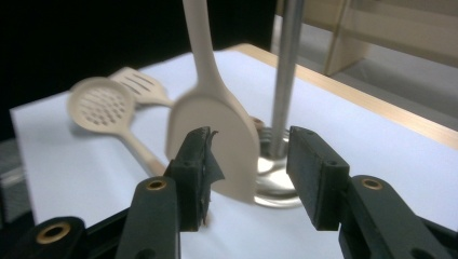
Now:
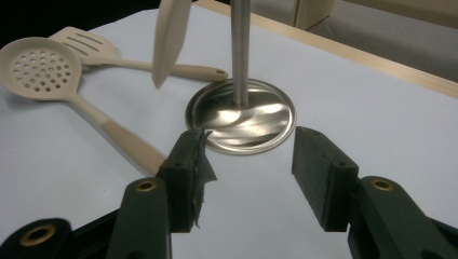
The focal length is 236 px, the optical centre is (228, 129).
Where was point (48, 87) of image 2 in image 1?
[104, 122]
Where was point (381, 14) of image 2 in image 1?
[421, 59]
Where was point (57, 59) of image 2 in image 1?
[115, 97]
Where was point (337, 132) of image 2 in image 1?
hidden
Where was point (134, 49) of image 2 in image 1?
[179, 89]
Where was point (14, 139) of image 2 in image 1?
[72, 166]
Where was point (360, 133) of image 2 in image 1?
hidden
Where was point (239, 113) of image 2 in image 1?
[272, 163]
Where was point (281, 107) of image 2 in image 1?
hidden
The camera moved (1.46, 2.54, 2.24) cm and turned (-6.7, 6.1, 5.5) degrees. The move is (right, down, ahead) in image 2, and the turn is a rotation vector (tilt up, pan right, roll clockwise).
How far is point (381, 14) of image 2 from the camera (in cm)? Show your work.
In image 1: (421, 59)
Lens distortion: small
With the camera's turn undone = (421, 59) rotated by (6.7, -6.1, -5.5) degrees = (381, 18)
Disparity in y = 18 - 14 = 4 px, too small to triangulate
Depth by eye ≈ 205.4 cm
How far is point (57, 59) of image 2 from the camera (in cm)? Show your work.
In image 1: (115, 97)
Lens distortion: small
With the camera's turn undone = (115, 97) rotated by (6.7, -6.1, -5.5) degrees = (75, 79)
Disparity in y = 79 - 59 = 20 px
Pixels from centre = 79 - 129 = -50 px
Depth = (focal length × move down - pixels from centre × move ahead) / disparity = (236 × 2.54 - (-50) × 2.24) / 20 = (599.44 - (-112)) / 20 = 711.44 / 20 = 35.6 cm
